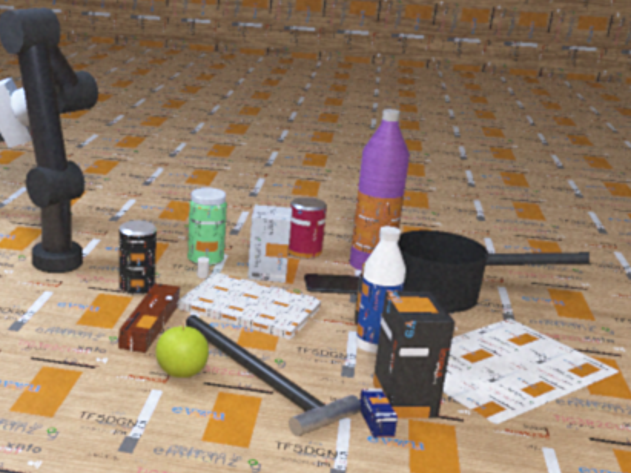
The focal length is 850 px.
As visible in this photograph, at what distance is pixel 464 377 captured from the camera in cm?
133.6

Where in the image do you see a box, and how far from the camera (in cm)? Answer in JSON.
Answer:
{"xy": [378, 413], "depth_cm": 114.9}

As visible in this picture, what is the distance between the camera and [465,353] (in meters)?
1.408

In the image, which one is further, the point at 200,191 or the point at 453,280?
the point at 200,191

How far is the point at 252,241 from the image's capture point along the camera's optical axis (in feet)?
5.170

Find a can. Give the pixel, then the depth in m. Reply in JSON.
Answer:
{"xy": [137, 257], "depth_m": 1.458}

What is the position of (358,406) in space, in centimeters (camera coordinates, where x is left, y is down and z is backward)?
(-5.9, 23.6, -119.0)

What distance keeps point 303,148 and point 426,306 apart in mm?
1392

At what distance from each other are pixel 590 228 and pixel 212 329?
3.557ft

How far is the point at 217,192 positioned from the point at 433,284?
441mm

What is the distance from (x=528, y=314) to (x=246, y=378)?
1.910 ft

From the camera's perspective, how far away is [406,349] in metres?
1.164

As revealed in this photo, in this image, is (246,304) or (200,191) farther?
(200,191)

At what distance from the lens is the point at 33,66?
1.451 metres

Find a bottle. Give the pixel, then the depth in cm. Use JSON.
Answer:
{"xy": [379, 188], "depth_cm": 162.8}

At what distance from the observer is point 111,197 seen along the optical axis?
1974 mm

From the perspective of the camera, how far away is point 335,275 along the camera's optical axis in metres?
1.638

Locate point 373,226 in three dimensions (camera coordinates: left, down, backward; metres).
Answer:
(-0.110, -0.019, -1.656)

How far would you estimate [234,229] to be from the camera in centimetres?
184.5
